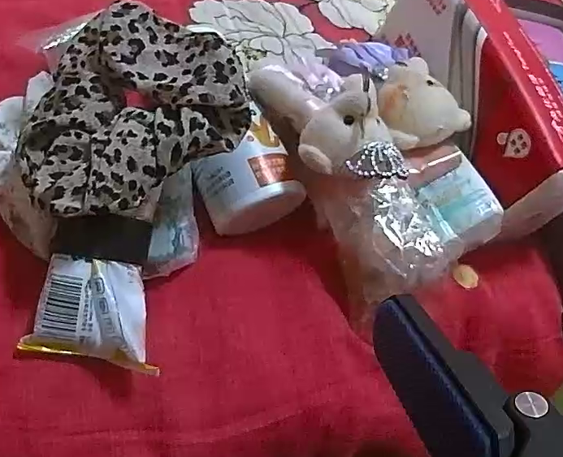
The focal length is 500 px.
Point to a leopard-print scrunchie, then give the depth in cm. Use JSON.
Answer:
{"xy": [129, 101], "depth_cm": 19.5}

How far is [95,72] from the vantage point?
195 mm

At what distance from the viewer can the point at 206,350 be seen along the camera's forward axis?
22.0 cm

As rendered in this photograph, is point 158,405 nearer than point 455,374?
No

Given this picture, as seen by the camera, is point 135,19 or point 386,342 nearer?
point 386,342

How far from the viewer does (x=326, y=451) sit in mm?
224

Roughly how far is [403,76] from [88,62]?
0.565 feet

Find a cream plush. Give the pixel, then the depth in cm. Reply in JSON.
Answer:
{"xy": [422, 101], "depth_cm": 26.5}

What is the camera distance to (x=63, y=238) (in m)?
0.190

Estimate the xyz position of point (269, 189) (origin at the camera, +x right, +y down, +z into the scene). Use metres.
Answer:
(-0.006, -0.018, 0.232)

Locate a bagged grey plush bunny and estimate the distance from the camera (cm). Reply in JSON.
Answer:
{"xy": [349, 131], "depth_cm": 22.7}

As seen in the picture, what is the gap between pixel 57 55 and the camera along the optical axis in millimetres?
227

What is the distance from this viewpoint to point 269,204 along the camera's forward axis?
238 mm

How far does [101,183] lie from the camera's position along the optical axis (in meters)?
0.170

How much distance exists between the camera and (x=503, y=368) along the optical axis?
0.922 feet

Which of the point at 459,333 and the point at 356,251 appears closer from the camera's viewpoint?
the point at 356,251

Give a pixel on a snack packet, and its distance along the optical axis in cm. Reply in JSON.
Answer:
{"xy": [89, 312], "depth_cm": 18.7}

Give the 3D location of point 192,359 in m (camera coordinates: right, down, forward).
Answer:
(-0.037, 0.059, 0.216)

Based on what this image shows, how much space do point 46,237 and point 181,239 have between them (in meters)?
0.061

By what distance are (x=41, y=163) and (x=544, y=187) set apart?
0.838 ft

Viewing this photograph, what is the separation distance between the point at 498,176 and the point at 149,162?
19.9cm
